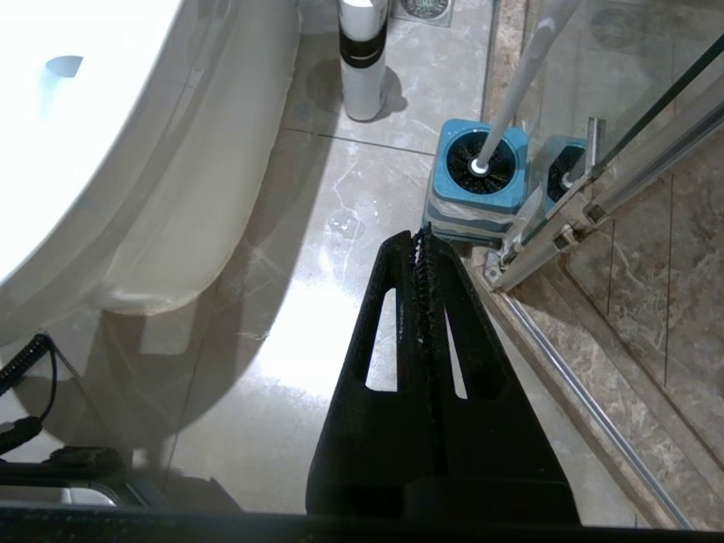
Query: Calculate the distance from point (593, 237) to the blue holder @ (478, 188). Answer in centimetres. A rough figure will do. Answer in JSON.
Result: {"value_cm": 22}
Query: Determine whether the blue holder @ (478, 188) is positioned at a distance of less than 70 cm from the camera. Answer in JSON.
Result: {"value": true}
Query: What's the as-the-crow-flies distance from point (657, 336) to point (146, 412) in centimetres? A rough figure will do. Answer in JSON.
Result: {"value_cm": 66}
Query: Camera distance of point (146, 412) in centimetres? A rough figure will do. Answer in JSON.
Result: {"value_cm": 64}
